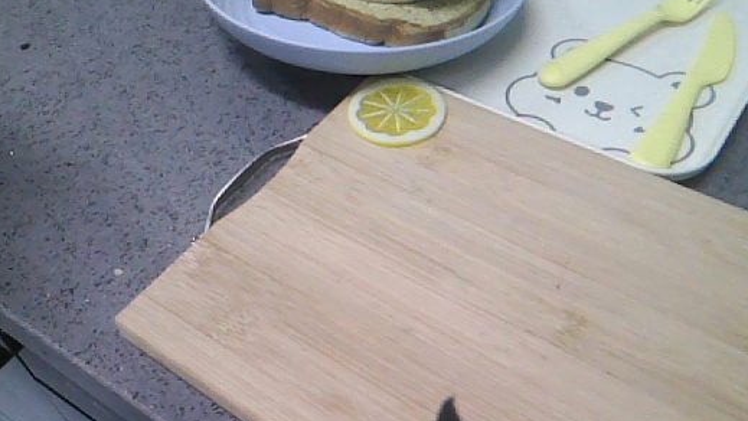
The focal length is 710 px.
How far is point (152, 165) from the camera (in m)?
0.43
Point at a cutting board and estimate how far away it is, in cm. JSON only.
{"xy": [492, 264], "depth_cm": 36.0}
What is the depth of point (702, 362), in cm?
32.0
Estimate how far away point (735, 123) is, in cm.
42.9
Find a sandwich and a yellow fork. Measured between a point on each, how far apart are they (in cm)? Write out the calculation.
Sandwich: pixel (376, 5), depth ≈ 45.1 cm
Yellow fork: pixel (688, 2), depth ≈ 48.8 cm
Gap in the image plane ≈ 21.6 cm
Depth gap = 48.8 − 45.1 = 3.7 cm
Distance = √(gap in the image plane² + depth gap²) = √(21.6² + 3.7²) = 21.9 cm
